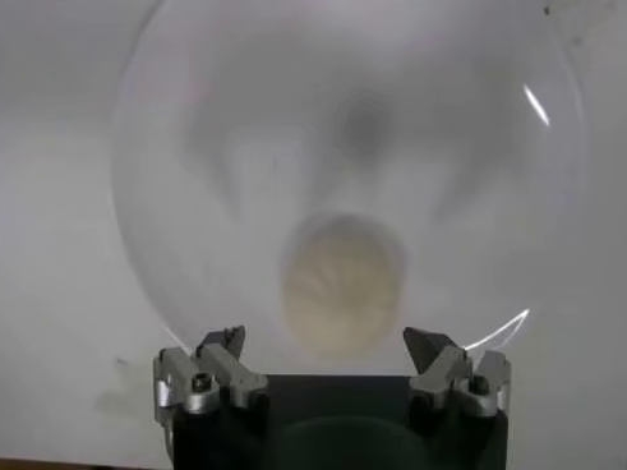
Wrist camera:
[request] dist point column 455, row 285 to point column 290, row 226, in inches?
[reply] Approx. 5.1 in.
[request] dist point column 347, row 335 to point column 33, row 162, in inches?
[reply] Approx. 9.7 in.
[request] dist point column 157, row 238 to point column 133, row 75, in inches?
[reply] Approx. 3.9 in.
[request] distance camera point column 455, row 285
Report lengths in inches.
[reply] Approx. 12.3 in.
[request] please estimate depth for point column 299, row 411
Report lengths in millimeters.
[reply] Approx. 145 mm.
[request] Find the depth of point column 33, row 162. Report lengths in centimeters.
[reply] Approx. 27.8 cm.
